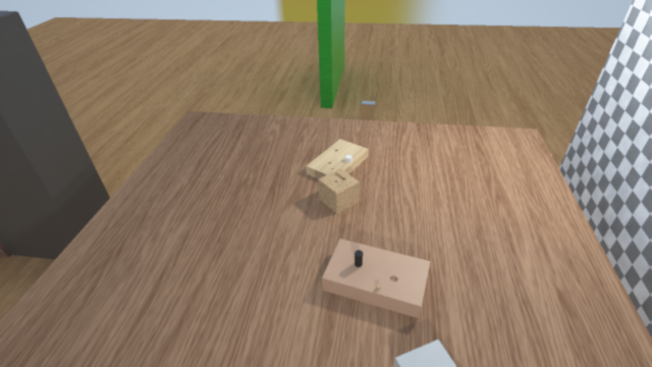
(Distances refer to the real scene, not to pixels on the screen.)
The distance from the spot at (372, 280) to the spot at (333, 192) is 25 cm.
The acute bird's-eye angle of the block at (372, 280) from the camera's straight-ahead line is 69 degrees.
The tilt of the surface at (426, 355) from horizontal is 0 degrees.
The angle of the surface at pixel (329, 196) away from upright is 1 degree.
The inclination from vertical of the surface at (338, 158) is 90 degrees.
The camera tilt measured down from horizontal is 39 degrees.
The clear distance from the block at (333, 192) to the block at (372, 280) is 12 cm.
